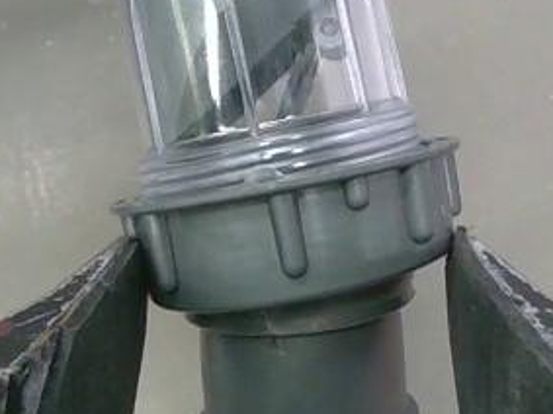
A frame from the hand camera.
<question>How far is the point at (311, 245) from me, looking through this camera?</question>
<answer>12.4 centimeters</answer>
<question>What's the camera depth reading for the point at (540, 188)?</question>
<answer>35.8 centimeters</answer>
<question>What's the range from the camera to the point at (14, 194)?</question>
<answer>33.4 centimeters</answer>
